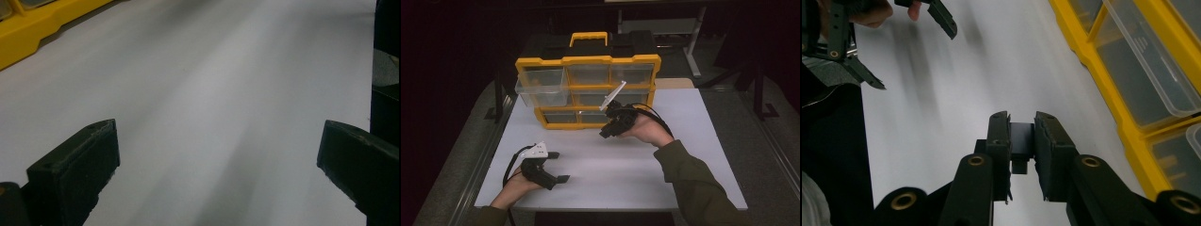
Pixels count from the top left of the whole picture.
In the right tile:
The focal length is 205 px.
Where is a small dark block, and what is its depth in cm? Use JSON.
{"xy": [1020, 141], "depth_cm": 9.2}
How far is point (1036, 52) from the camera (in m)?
0.273
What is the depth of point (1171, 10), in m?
0.132
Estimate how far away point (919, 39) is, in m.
0.296
